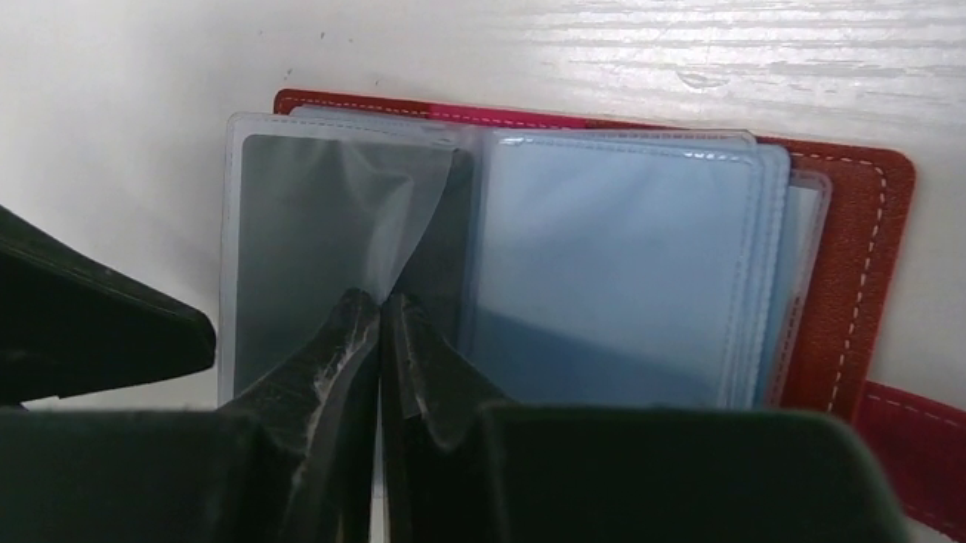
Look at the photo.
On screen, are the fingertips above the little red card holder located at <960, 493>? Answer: yes
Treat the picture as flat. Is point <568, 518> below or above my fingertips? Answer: below
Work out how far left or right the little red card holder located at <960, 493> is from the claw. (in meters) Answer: right by 0.098
